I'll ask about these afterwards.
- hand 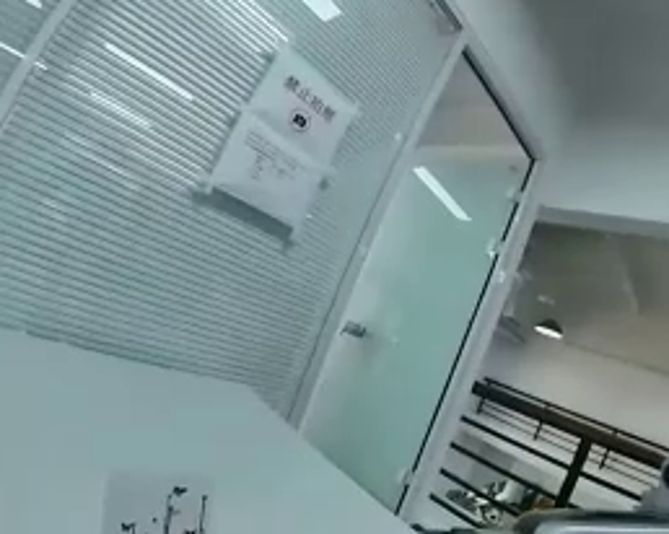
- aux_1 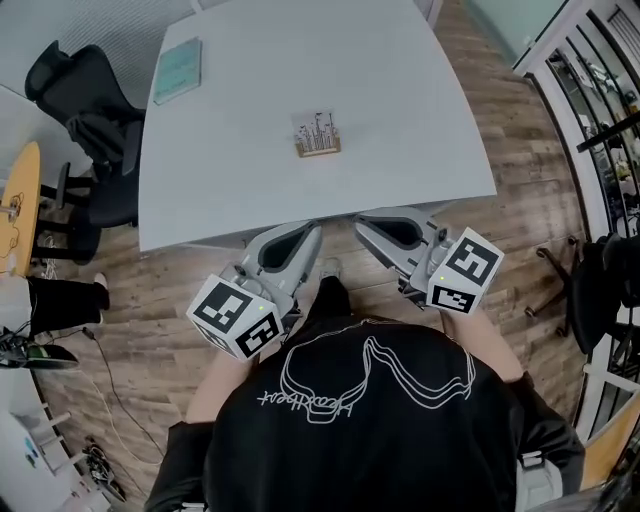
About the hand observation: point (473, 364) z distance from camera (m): 1.96
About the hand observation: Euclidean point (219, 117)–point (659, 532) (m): 1.22
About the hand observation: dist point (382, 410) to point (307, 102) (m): 1.59
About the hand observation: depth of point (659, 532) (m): 0.09
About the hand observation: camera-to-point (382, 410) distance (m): 2.08
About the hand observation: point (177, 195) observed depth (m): 1.08
